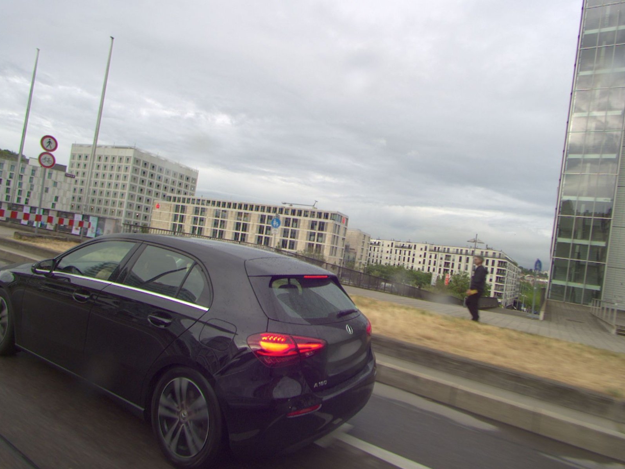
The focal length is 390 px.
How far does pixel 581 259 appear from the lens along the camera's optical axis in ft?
129

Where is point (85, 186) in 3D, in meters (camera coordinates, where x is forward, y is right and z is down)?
(17.33, -10.14, -2.06)

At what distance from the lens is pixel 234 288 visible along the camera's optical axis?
3.72 metres

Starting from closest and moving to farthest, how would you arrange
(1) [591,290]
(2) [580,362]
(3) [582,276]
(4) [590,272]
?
1. (2) [580,362]
2. (3) [582,276]
3. (4) [590,272]
4. (1) [591,290]

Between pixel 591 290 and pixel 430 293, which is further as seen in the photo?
pixel 430 293

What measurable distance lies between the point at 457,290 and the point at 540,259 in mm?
59714

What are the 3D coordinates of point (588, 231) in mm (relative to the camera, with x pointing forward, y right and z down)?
(36096, 25946, -259)

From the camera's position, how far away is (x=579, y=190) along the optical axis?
3376 cm

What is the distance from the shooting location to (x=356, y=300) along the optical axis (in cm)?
313

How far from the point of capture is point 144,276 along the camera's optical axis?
3.20 meters

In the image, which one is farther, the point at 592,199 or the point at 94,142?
the point at 592,199

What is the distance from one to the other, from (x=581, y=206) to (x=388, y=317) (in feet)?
121

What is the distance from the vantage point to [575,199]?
3405 centimetres

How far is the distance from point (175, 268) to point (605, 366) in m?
6.40

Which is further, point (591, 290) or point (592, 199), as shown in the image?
point (591, 290)

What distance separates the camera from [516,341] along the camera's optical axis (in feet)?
23.1

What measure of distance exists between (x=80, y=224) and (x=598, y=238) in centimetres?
4015

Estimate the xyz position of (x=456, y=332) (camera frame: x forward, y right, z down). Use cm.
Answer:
(675, 253, 167)

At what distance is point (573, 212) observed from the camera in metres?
36.2

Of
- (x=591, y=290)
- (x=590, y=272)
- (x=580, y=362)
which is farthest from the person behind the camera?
(x=591, y=290)

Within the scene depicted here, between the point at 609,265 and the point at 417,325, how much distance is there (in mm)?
38641

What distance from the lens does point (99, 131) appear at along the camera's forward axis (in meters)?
17.6

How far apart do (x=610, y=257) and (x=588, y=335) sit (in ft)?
91.8
